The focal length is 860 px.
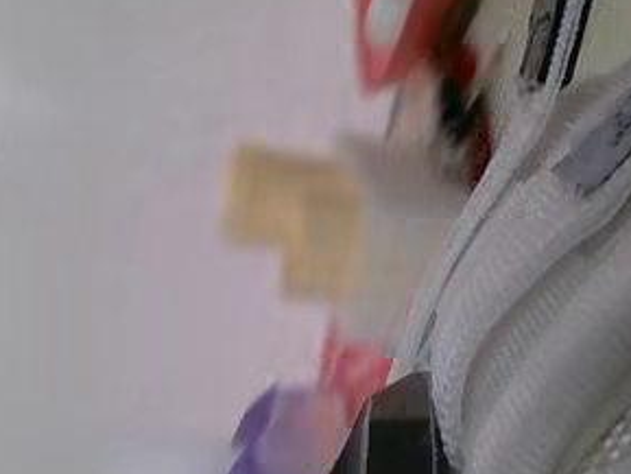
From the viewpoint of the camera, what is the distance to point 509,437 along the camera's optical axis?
59 millimetres

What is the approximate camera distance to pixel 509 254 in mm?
69

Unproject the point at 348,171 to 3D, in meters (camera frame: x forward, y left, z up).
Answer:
(0.466, -0.018, 0.035)

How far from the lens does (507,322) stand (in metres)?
0.068

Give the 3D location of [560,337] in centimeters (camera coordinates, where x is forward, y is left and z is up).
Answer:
(6.0, -1.8, -0.7)

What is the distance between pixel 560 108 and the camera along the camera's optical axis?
8.5cm

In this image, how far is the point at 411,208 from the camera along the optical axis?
17.82 inches

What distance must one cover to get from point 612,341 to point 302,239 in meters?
0.435

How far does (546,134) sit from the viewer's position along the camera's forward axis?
8.2cm

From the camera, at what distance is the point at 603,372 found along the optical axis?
0.058 m

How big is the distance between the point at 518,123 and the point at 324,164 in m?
0.390

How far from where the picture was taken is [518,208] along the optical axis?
72 millimetres

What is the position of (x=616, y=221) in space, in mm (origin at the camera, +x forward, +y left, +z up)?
(66, -24, 1)

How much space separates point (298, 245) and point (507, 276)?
42.6 centimetres

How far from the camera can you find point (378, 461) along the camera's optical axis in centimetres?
7.0
